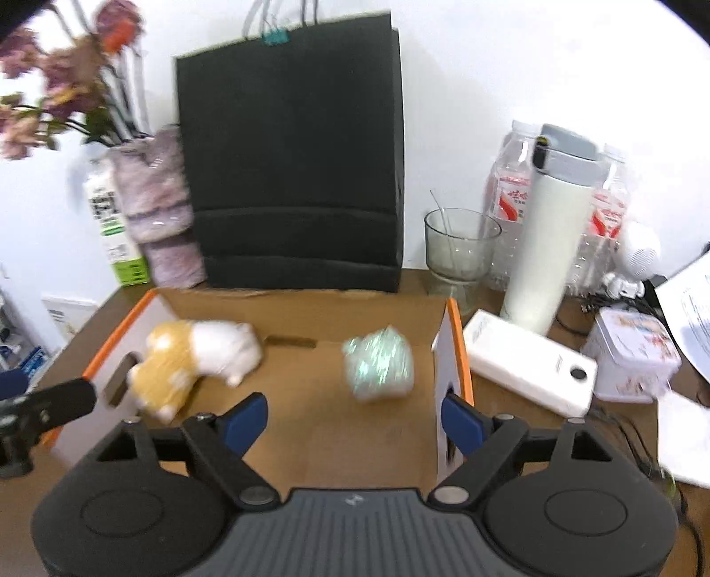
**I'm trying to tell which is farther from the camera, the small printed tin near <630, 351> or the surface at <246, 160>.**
the surface at <246, 160>

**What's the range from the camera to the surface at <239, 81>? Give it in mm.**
256 mm

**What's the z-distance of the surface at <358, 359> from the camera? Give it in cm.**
28.3 cm

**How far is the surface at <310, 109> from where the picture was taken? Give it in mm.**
266 mm

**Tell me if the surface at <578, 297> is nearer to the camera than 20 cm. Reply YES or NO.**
NO

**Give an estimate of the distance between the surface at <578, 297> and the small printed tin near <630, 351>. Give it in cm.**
17.3 cm

